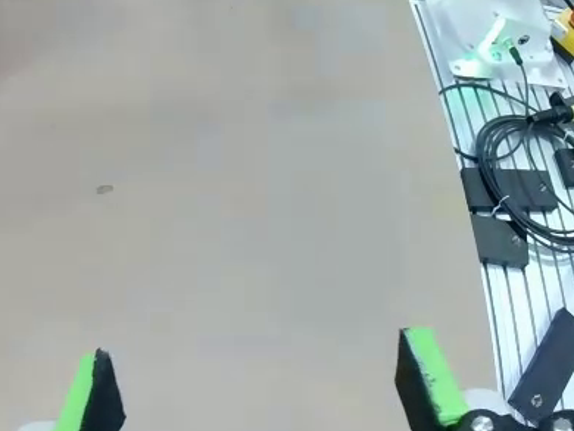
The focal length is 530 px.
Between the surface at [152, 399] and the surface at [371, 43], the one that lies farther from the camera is the surface at [371, 43].
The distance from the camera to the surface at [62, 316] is 0.41 m.
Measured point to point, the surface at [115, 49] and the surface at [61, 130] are 0.12 m apart.
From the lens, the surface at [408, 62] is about 0.60 m away.
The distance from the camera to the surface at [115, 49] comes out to 0.55 m.
